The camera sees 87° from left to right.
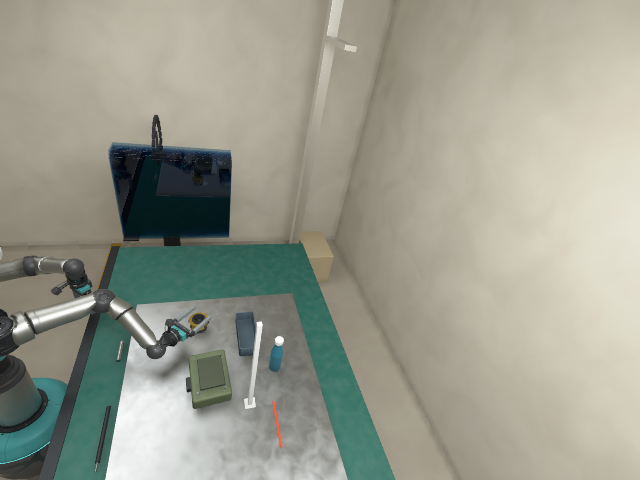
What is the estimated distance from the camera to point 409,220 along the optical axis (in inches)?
90.97

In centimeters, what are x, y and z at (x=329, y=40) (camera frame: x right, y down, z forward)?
(5.8, -120.8, 203.1)

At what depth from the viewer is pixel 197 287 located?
1.716m

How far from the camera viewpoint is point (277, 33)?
2341 millimetres

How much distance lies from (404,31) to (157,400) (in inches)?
102.11

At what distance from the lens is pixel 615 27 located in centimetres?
114.9

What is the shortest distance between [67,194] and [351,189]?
233.5 centimetres

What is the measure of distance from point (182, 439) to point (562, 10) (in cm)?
212.7

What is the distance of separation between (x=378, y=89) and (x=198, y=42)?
1357 mm

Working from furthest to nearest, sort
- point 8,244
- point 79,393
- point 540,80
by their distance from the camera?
1. point 8,244
2. point 540,80
3. point 79,393

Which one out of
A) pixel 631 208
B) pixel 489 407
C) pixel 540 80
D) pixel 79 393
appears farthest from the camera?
pixel 489 407

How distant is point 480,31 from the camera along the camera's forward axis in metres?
1.699

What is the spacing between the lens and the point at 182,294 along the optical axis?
1660 millimetres

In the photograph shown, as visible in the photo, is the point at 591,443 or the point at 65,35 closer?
the point at 591,443

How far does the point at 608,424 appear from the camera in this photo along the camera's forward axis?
3.909ft

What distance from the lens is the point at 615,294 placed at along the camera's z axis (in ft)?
3.819

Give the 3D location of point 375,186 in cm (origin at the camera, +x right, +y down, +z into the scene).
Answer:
(45.5, -43.9, 275.3)

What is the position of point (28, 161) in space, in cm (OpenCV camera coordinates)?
(-207.4, -55.8, 238.6)

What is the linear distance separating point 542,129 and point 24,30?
9.310 feet

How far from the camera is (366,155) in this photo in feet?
9.487

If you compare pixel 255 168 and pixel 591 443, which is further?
pixel 255 168

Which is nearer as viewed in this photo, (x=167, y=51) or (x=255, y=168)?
(x=167, y=51)

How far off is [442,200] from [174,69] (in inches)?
78.16
